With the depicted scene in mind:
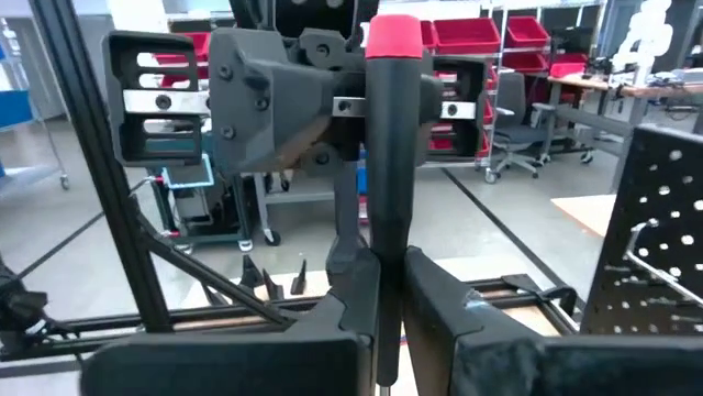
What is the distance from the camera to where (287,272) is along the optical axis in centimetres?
229.5

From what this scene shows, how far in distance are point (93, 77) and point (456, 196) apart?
10.258 ft

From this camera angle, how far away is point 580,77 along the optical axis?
10.707 ft

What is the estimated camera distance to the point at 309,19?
0.184 metres

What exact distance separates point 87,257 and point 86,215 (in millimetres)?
891

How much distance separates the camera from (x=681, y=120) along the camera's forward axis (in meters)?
3.414

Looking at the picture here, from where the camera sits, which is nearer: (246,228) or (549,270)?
(549,270)

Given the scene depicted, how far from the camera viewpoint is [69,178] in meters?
4.080

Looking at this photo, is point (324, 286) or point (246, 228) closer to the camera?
point (324, 286)

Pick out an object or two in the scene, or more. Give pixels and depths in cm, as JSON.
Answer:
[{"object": "dark handle", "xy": [383, 248], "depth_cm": 9.8}]

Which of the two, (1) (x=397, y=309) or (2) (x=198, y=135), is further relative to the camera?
(2) (x=198, y=135)

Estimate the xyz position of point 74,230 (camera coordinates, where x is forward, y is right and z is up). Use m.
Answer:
(2.940, -2.337, -0.256)

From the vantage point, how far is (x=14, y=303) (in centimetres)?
59.0

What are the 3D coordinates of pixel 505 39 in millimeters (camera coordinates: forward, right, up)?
(3475, 1508, 1586)

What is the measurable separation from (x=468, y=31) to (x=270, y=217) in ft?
8.170

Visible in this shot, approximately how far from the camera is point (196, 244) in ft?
8.718

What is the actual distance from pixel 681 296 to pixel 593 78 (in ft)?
11.892

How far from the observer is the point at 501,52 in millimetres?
3403
